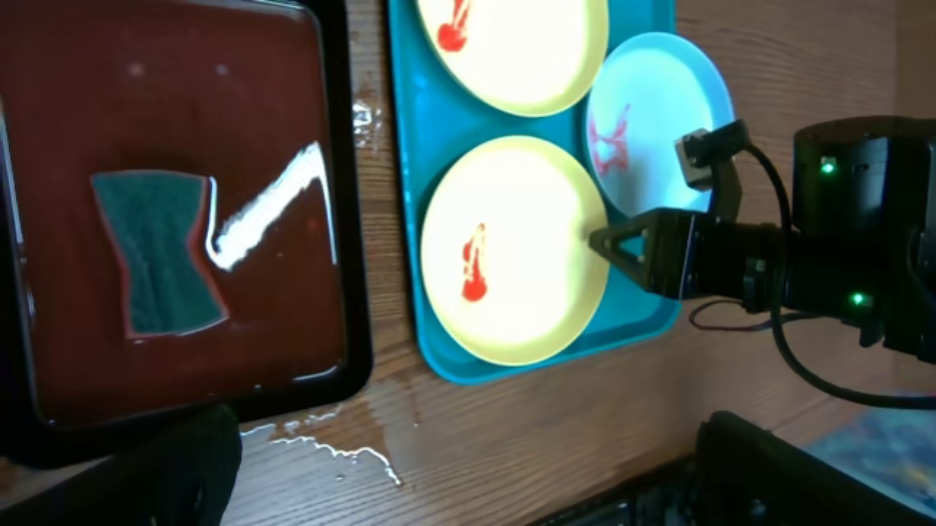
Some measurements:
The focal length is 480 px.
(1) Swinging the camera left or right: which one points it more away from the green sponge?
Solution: Right
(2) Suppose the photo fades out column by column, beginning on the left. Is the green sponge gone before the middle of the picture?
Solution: Yes
